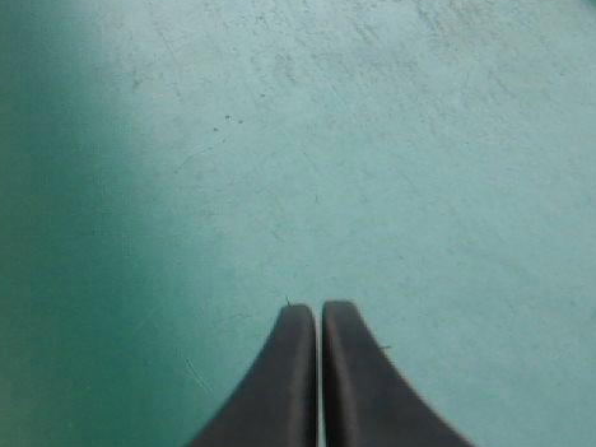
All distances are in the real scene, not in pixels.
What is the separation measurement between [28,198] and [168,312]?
128 mm

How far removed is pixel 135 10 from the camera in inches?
19.90

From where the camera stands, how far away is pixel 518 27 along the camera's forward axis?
1.460 ft

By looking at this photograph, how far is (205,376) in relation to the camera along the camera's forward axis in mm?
301

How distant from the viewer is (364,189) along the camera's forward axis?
363 mm

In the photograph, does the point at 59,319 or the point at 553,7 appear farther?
the point at 553,7

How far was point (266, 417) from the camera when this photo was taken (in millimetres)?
81

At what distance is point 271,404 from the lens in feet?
0.27

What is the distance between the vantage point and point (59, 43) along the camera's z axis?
0.48 meters

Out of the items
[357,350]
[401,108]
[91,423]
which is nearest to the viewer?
[357,350]

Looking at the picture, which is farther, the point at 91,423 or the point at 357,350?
the point at 91,423

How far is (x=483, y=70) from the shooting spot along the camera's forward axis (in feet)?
1.38

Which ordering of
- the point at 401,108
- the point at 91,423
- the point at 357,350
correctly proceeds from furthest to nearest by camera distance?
the point at 401,108 → the point at 91,423 → the point at 357,350

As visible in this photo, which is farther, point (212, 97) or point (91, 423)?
point (212, 97)

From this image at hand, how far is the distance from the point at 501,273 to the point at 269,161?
15.1 centimetres

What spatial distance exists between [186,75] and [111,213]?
129 mm

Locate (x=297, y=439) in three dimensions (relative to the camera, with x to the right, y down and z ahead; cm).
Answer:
(0.0, 2.5, 7.6)

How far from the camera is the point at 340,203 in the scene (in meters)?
0.36

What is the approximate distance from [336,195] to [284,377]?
0.28m

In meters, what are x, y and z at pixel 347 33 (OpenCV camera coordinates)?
(0.037, -0.142, 0.462)

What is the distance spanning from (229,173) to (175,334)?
10.8 cm

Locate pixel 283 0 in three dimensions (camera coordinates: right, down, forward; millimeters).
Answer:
(-12, -179, 496)

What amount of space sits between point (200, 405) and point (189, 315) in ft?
0.16
